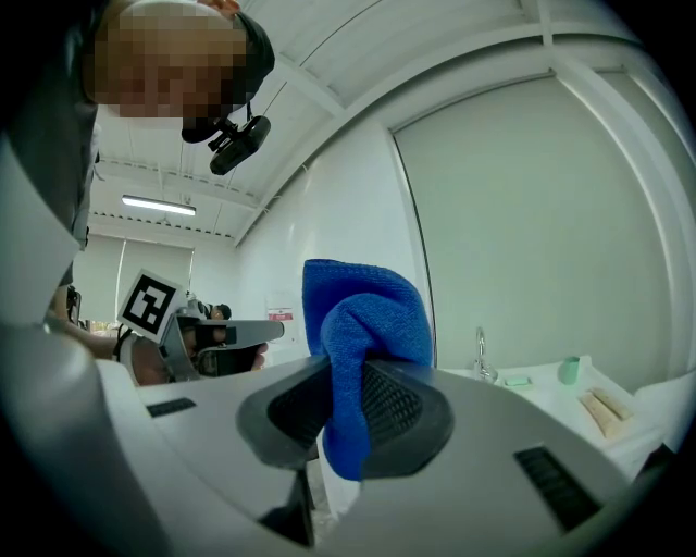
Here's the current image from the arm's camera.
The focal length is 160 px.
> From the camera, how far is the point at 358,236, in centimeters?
108.9 cm
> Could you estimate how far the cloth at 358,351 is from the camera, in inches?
3.6 in
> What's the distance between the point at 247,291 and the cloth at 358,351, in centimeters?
297.5 cm
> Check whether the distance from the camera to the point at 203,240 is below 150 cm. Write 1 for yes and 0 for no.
0
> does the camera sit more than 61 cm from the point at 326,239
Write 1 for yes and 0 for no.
1
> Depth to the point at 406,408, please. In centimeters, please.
6.1 cm
